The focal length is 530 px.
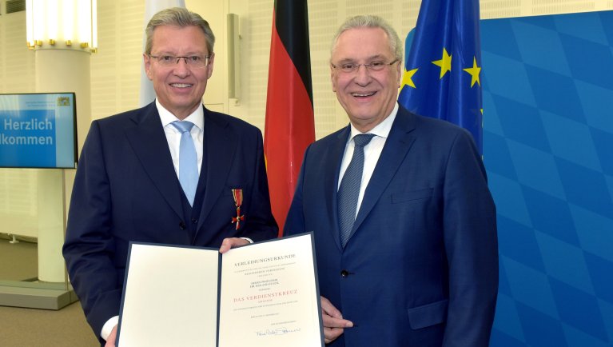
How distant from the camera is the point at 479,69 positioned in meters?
2.97

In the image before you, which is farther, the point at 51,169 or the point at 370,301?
the point at 51,169

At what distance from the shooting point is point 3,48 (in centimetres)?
880

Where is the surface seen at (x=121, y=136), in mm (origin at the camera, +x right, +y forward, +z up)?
(-676, 1929, 136)

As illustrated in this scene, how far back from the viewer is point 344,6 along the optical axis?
596 cm

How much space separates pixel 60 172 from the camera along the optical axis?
5902mm

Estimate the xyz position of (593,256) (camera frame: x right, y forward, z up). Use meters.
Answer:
(2.17, 3.99, -0.63)

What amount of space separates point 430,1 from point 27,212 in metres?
5.47

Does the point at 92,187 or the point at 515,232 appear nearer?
the point at 92,187

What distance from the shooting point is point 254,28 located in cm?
657

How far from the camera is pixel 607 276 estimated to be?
3939 mm

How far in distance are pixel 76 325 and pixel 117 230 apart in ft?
13.2

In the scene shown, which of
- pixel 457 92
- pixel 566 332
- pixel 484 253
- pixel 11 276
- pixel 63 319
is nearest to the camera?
pixel 484 253

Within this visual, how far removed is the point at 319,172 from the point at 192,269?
58cm

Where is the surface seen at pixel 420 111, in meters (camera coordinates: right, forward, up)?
(0.66, 3.02, 0.36)

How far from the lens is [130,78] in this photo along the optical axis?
753cm

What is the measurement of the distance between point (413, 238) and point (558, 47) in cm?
335

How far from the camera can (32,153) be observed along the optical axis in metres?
5.57

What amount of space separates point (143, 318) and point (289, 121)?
82.4 inches

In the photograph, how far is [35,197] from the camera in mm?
6164

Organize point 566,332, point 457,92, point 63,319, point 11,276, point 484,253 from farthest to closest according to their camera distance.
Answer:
1. point 11,276
2. point 63,319
3. point 566,332
4. point 457,92
5. point 484,253

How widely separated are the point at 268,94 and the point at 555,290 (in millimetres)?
2708
